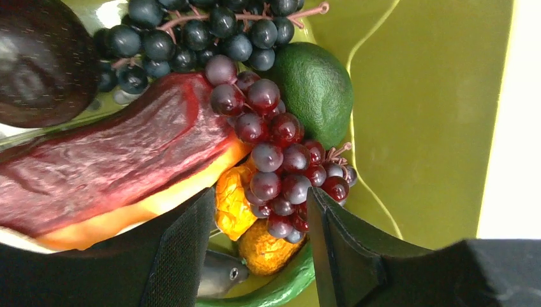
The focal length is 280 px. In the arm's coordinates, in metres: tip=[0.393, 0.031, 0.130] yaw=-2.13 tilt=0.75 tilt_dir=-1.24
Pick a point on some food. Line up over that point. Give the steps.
Food: at (50, 67)
Where the gripper would land: (215, 157)
Offset right in the image ≈ -0.083 m
Offset up in the image ≈ 0.064 m
Image right, in the arm's axes = (cos(yaw), sin(yaw)) = (cos(-2.13), sin(-2.13)) = (-0.531, -0.848)
Image up, in the arm's axes = (-sin(yaw), cos(yaw)) = (0.848, -0.531)
Move = offset right * image right + offset up * image up = -0.083 * (-0.531, -0.848) + 0.064 * (0.848, -0.531) = (0.098, 0.036) m
Goal = tip + move = (0.393, 0.031) + (0.098, 0.036) = (0.491, 0.067) m
Distance to move = sqrt(0.098^2 + 0.036^2) = 0.104 m
Lined up already (within 0.02 m)? 0.104 >= 0.02, so no
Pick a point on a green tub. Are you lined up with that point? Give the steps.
Green tub: at (420, 49)
Where the gripper would land: (215, 157)
Offset right in the image ≈ 0.109 m
Offset up in the image ≈ 0.074 m
Image right, in the arm's axes = (cos(yaw), sin(yaw)) = (cos(-2.13), sin(-2.13)) = (-0.531, -0.848)
Image up, in the arm's axes = (-sin(yaw), cos(yaw)) = (0.848, -0.531)
Move = offset right * image right + offset up * image up = 0.109 * (-0.531, -0.848) + 0.074 * (0.848, -0.531) = (0.005, -0.132) m
Goal = tip + move = (0.393, 0.031) + (0.005, -0.132) = (0.398, -0.101) m
Distance to move = sqrt(0.005^2 + (-0.132)^2) = 0.132 m
Lined up (within 0.02 m)? 0.132 >= 0.02, so no
